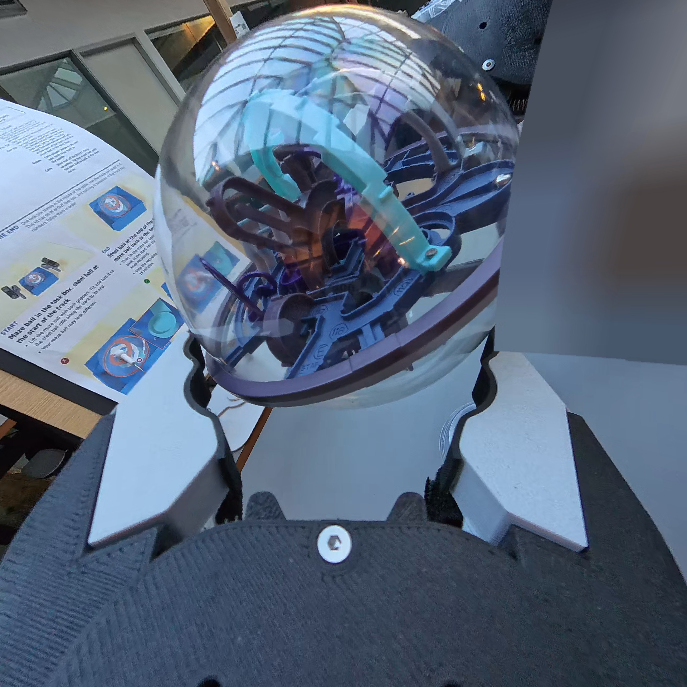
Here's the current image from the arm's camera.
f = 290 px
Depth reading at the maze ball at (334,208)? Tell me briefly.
Close to 10 cm.
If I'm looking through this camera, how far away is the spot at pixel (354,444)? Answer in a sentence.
It's about 37 cm away.
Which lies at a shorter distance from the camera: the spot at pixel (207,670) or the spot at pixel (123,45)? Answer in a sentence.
It's the spot at pixel (207,670).
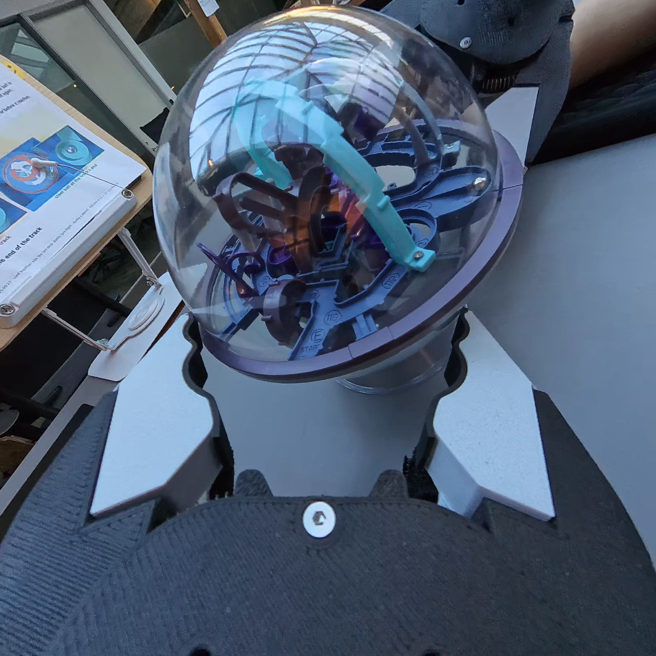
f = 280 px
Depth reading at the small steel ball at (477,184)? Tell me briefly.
Close to 10 cm.
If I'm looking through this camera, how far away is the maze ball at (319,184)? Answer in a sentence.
It's about 10 cm away.
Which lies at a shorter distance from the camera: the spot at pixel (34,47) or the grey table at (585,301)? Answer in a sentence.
It's the grey table at (585,301).
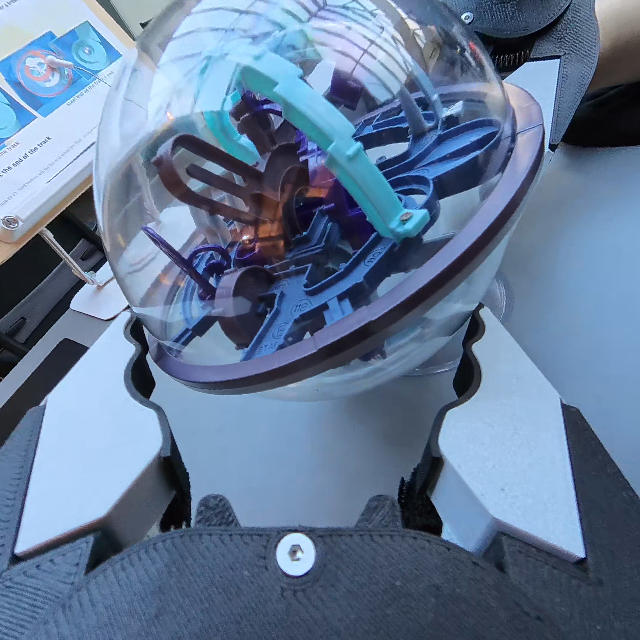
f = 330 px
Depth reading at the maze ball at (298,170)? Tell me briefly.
Close to 9 cm.
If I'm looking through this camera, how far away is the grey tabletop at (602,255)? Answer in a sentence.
It's about 20 cm away.
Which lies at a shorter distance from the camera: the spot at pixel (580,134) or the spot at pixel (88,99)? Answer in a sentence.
It's the spot at pixel (580,134).
